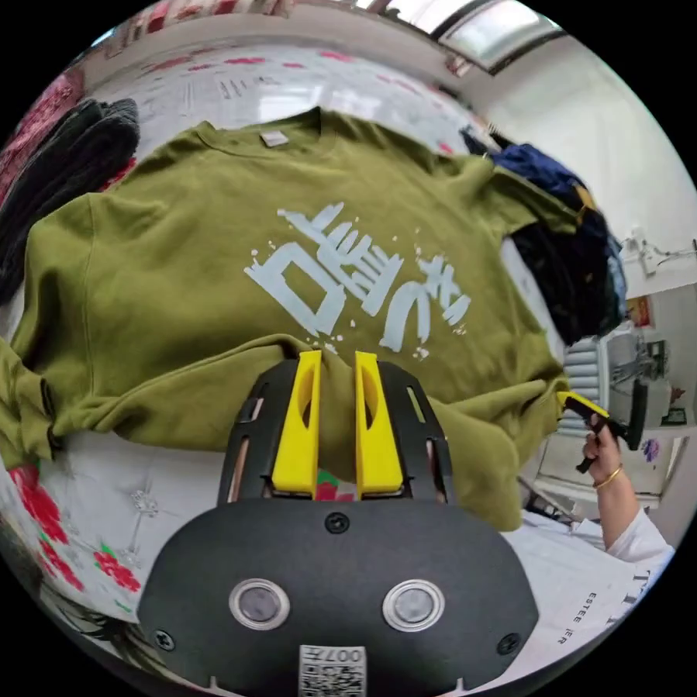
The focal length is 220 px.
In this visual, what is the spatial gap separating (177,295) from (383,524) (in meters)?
0.199

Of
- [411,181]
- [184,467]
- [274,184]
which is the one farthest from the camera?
[411,181]

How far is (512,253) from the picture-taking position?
1.291ft

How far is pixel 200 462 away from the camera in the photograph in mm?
149

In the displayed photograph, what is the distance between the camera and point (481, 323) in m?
0.278

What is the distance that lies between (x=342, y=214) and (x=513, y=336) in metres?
0.313

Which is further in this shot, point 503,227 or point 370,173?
point 503,227

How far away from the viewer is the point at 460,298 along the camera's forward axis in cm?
27.1

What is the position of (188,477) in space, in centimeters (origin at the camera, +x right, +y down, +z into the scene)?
(-14.4, 11.5, 14.2)

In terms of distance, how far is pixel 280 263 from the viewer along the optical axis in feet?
0.626

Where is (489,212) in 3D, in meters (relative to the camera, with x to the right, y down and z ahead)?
(0.316, -0.306, 0.372)

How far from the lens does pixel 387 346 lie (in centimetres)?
21.9

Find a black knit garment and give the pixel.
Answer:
(52, 178)

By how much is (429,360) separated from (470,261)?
188 millimetres

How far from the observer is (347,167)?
250 millimetres

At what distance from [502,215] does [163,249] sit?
645mm

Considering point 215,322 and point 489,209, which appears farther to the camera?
point 489,209

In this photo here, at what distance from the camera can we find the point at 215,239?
0.170 metres

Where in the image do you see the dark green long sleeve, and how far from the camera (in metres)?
(201, 270), 0.158 metres
